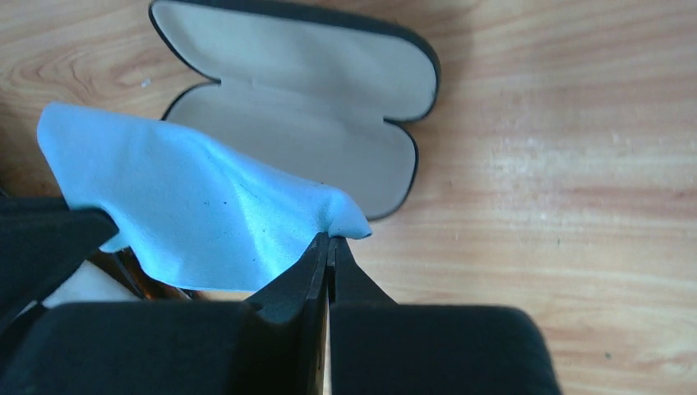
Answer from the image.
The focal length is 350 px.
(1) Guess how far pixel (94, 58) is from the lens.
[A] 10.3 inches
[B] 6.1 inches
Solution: A
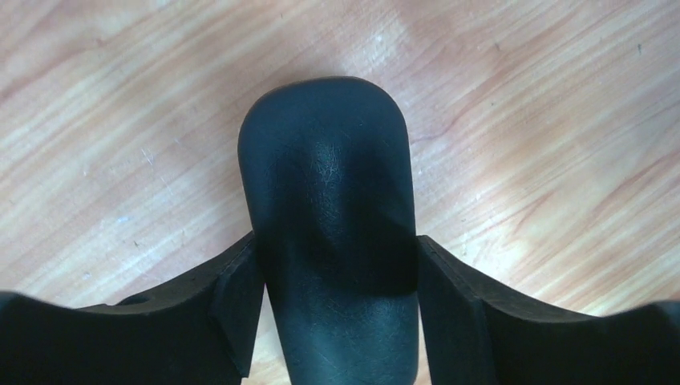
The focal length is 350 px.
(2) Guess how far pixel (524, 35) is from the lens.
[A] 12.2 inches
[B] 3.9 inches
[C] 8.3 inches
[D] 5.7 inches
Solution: D
